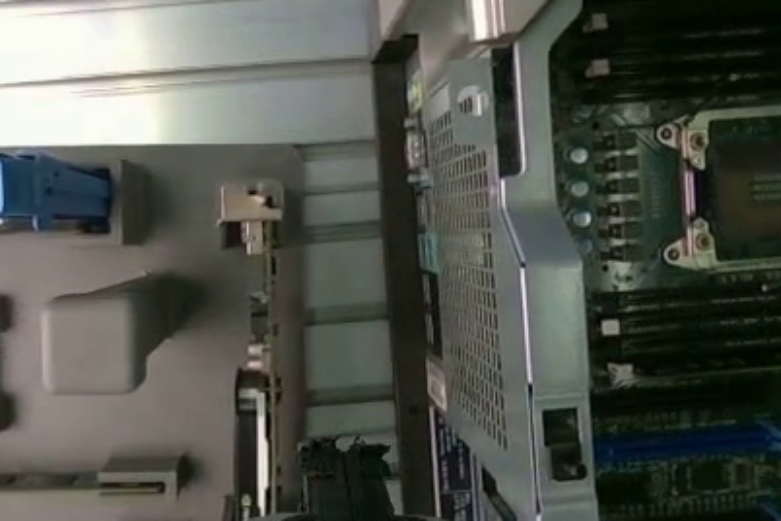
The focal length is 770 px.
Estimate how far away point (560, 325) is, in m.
0.205
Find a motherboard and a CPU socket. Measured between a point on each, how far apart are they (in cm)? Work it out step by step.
Motherboard: pixel (739, 131), depth ≈ 35.2 cm
CPU socket: pixel (770, 173), depth ≈ 35.2 cm
Gap across the image ≈ 2.5 cm
Depth gap = 35.2 − 35.2 = 0.0 cm
Straight-line distance = √(gap across the image² + depth gap²) = √(2.5² + 0.0²) = 2.5 cm
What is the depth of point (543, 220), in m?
0.215
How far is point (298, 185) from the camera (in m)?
0.368
